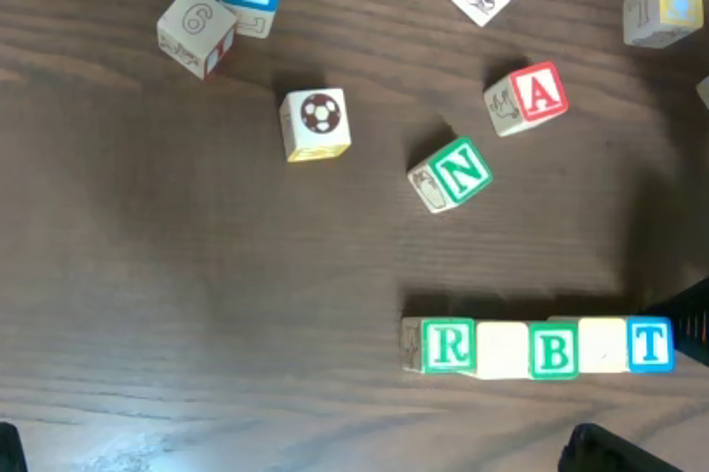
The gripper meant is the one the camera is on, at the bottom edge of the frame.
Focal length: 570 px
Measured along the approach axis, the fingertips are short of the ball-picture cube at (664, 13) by 29.6 cm.
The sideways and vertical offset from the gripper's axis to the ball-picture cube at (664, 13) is 22.6 cm right and 5.7 cm up.
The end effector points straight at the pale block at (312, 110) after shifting 1.3 cm right and 1.2 cm up.
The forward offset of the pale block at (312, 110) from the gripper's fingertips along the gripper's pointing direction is 22.7 cm.
